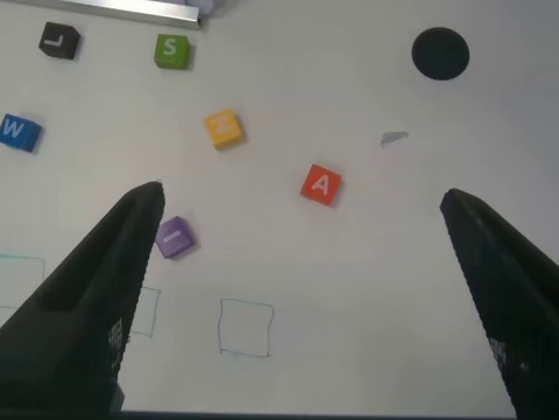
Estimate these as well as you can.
Q1. In a list sorted by decreasing x-coordinate, would an object exactly at the image centre come before or after the purple block at pixel <174, 239>?
A1. Before.

Q2. Reading the image from its top edge downward, does the purple block at pixel <174, 239> come after the green square?
A2. Yes.

